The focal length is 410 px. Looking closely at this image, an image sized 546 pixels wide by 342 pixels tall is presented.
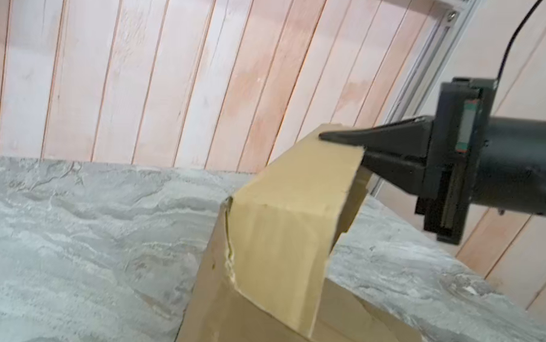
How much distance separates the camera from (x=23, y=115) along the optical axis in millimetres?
495

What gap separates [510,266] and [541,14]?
393 millimetres

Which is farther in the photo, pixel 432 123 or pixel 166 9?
pixel 166 9

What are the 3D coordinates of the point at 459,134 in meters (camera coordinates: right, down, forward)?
(0.110, -0.022, 0.301)

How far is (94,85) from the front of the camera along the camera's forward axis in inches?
21.39

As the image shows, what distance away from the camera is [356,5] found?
2.551 ft

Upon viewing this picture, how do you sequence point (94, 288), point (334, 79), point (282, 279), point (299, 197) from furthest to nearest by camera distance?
1. point (334, 79)
2. point (94, 288)
3. point (299, 197)
4. point (282, 279)

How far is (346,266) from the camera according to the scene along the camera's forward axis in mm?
629

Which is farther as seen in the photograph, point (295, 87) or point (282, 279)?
point (295, 87)

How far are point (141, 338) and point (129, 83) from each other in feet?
1.185

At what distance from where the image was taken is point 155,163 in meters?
0.660

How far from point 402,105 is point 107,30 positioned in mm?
648

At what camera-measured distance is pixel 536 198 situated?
0.991 ft

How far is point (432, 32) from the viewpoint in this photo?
922 millimetres

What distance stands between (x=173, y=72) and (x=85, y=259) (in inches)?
12.57

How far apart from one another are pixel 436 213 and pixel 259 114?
0.466 m

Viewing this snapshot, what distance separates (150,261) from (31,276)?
134 mm

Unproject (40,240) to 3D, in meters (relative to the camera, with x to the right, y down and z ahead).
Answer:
(-0.250, 0.071, 0.392)

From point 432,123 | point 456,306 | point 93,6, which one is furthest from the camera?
point 456,306

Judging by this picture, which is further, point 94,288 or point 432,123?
point 94,288

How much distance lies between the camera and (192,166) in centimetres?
70.9

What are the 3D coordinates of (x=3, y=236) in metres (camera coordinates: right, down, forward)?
(-0.282, 0.066, 0.372)

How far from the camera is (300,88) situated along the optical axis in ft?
2.580
